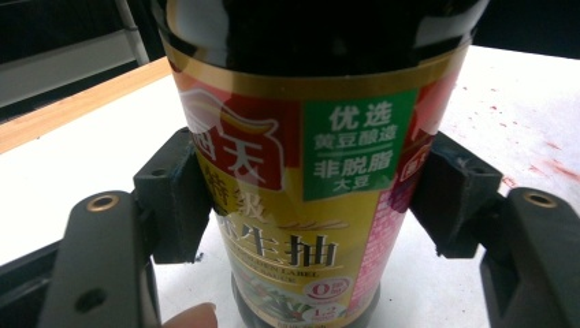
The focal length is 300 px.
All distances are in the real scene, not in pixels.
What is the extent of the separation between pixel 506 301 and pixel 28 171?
11.70 inches

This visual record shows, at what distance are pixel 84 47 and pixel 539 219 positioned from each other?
1.836m

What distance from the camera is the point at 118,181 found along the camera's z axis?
0.706ft

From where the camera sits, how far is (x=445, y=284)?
15.2cm

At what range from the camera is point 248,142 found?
50 millimetres

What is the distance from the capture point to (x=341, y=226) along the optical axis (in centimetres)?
6.1

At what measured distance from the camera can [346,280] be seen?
7.6 centimetres

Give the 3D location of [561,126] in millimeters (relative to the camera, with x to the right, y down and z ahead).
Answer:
(227, -32, 246)

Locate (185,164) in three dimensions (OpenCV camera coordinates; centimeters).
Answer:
(-2.6, 0.0, 7.4)

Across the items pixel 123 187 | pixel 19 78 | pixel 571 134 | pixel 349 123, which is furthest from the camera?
pixel 19 78

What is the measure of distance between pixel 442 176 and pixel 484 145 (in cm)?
19.2

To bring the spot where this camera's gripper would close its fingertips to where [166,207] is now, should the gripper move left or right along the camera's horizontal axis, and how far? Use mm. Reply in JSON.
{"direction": "left", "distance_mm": 34}

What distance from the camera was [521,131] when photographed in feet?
0.797

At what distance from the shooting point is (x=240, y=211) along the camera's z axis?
6.4 cm

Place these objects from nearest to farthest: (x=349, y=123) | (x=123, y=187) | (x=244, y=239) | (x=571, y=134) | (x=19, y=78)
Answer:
(x=349, y=123)
(x=244, y=239)
(x=123, y=187)
(x=571, y=134)
(x=19, y=78)

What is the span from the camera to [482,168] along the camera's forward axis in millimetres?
72

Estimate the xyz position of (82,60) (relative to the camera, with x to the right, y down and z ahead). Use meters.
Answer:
(-1.022, -0.511, 1.450)

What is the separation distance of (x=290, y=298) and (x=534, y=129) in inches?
10.63

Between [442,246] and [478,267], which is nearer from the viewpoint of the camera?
[442,246]

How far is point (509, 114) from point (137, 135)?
0.328m

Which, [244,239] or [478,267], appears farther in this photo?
[478,267]

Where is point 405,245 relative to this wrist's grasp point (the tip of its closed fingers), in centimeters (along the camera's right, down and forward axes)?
(6.1, 5.1, 6.2)

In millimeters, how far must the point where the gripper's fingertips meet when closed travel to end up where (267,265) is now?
47

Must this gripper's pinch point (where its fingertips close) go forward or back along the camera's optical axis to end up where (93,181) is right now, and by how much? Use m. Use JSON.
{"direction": "forward", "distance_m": 0.108}

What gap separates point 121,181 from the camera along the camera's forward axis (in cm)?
21.5

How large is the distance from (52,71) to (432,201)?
5.746ft

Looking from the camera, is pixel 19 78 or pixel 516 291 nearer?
pixel 516 291
